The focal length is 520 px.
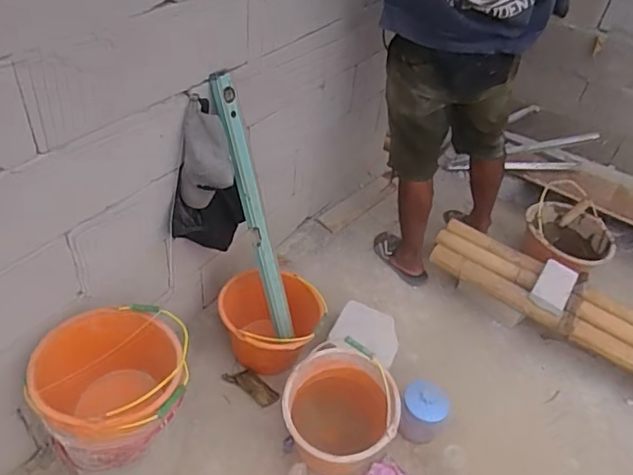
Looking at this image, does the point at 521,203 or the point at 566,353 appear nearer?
the point at 566,353

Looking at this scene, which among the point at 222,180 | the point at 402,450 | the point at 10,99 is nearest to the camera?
the point at 10,99

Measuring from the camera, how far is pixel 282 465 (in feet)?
4.95

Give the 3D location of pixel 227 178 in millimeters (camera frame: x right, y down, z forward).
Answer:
(-234, -156, 1352)

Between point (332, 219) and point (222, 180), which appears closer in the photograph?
point (222, 180)

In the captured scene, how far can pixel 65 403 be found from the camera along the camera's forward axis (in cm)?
132.4

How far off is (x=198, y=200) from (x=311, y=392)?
0.69 m

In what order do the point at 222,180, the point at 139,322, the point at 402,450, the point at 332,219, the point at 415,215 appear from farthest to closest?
1. the point at 332,219
2. the point at 415,215
3. the point at 402,450
4. the point at 222,180
5. the point at 139,322

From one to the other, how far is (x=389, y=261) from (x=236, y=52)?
42.38 inches

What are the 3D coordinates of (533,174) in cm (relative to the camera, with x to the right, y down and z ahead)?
(110.4, -32.5, 272.6)

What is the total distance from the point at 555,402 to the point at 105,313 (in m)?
1.45

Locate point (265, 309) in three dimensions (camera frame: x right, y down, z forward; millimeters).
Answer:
(-177, 245, 1801)

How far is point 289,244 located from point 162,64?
3.828ft

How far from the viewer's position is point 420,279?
2085mm

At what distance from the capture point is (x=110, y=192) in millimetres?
1212

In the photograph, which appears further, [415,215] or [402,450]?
[415,215]

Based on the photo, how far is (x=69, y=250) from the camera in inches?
47.94

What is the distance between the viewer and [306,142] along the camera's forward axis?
1.90 meters

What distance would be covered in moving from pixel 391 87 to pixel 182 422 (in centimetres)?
123.2

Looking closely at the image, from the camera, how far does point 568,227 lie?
2.16 meters

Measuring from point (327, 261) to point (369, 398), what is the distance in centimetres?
67.4

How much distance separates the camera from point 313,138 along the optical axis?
191.9cm

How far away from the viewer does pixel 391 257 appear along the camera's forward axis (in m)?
2.14
